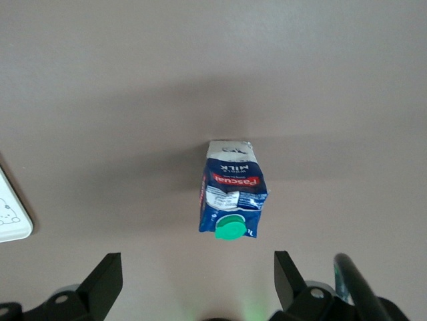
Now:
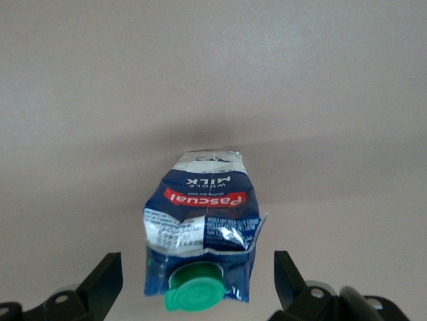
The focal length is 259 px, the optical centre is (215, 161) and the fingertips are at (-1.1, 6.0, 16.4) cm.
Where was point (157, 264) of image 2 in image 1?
[211, 214]
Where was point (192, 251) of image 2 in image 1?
[231, 208]
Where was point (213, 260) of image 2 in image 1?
[241, 214]
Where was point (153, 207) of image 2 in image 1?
[211, 185]
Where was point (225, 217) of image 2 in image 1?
[248, 191]
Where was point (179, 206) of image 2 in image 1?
[221, 184]
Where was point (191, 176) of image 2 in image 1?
[222, 163]
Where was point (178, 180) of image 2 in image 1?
[215, 166]
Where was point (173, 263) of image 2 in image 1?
[221, 214]
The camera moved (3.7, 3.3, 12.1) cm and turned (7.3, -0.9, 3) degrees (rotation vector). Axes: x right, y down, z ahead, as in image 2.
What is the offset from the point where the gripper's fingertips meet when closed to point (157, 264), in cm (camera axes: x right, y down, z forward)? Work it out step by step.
In image 1: (211, 214)
Lens distortion: small
Without the rotation = (211, 214) rotated by (-7.3, 0.9, -3) degrees = (219, 250)
Parallax in x = 219 - 157 = 62 px
Pixels from centre = 219 - 215 = 4 px
Depth = (focal length * move right - pixels from centre * move ahead) / parallax = (259 * 3.7 - 4 * 12.1) / 62 = (958.3 - 48.4) / 62 = 909.9 / 62 = 14.7 cm
Right of the camera = (x - centre x) * depth / focal length = (157 - 215) * 14.7 / 259 = -3.3 cm
Down from the camera = (y - centre y) * depth / focal length = (264 - 161) * 14.7 / 259 = 5.8 cm
Offset = (right, down, depth) - fingertips = (-3.3, 5.8, 14.7) - (-1.1, 6.0, 16.4) = (-2.2, -0.2, -1.7) cm
Between the fingers? maybe
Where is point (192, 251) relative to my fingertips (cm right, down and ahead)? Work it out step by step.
In image 1: (231, 208)
Lens distortion: small
Without the rotation = (231, 208) rotated by (-7.3, 0.9, -3) degrees = (239, 242)
Parallax in x = 239 - 192 = 47 px
Pixels from centre = 239 - 215 = 24 px
Depth = (focal length * move right - pixels from centre * move ahead) / parallax = (259 * 3.7 - 24 * 12.1) / 47 = (958.3 - 290.4) / 47 = 667.9 / 47 = 14.2 cm
Right of the camera = (x - centre x) * depth / focal length = (192 - 215) * 14.2 / 259 = -1.3 cm
Down from the camera = (y - centre y) * depth / focal length = (251 - 161) * 14.2 / 259 = 4.9 cm
Offset = (right, down, depth) - fingertips = (-1.3, 4.9, 14.2) - (-1.1, 6.0, 16.4) = (-0.2, -1.1, -2.2) cm
Between the fingers? maybe
